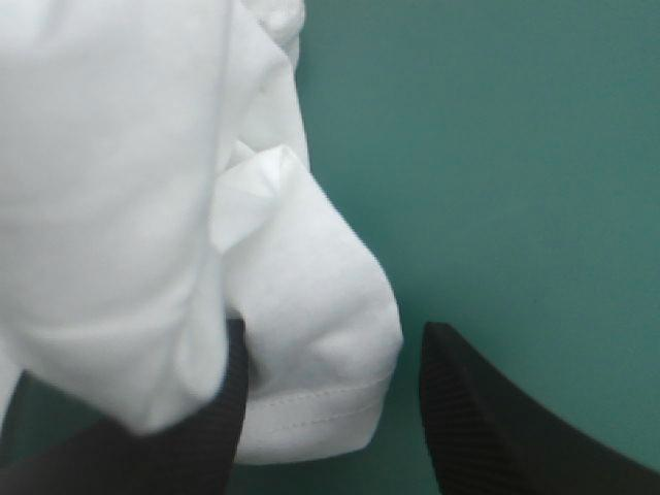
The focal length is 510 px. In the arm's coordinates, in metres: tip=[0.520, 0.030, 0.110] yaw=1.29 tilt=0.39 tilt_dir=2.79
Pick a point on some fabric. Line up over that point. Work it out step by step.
Fabric: pixel (217, 236)
Going straight down, the gripper lands at: (334, 357)
Offset right in the picture ≈ -0.026 m
Offset up in the picture ≈ 0.028 m
Picture right, in the arm's axes = (cos(yaw), sin(yaw)) = (cos(1.29), sin(1.29)) = (0.277, 0.961)
Picture up, in the arm's axes = (-sin(yaw), cos(yaw)) = (-0.961, 0.277)
Move = offset right × picture right + offset up × picture up = -0.026 × (0.277, 0.961) + 0.028 × (-0.961, 0.277) = (-0.034, -0.017) m
New position = tip + move = (0.520, 0.030) + (-0.034, -0.017) = (0.486, 0.013) m
Distance to move = √((-0.034)² + (-0.017)²) = 0.038 m
Lined up already (within 0.02 m)? 0.038 ≥ 0.02, so no
